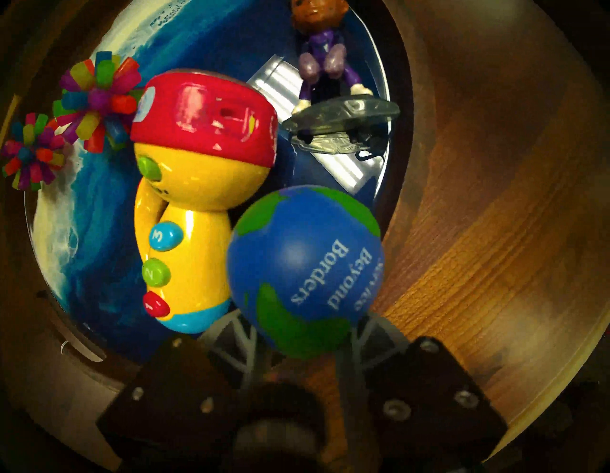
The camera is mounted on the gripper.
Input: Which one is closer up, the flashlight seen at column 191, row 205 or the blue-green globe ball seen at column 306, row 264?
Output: The blue-green globe ball.
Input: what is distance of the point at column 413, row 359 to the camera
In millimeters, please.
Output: The camera is 69 millimeters from the point at column 413, row 359.
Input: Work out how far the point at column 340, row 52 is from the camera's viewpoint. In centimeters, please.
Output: Roughly 12 centimeters from the viewpoint.
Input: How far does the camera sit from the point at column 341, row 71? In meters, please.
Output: It's about 0.12 meters away.
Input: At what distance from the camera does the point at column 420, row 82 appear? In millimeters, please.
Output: 118 millimeters, roughly.
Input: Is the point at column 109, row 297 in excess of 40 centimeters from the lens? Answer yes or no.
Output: No
